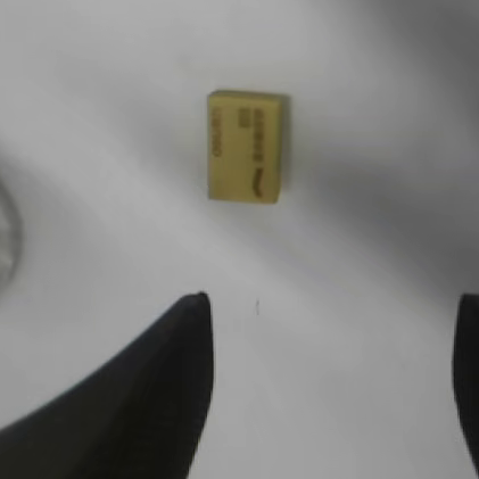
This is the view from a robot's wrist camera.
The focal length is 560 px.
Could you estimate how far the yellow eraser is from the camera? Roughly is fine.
17 centimeters
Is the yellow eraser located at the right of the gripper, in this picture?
no
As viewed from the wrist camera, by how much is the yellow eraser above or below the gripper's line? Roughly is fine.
up by 3 centimeters
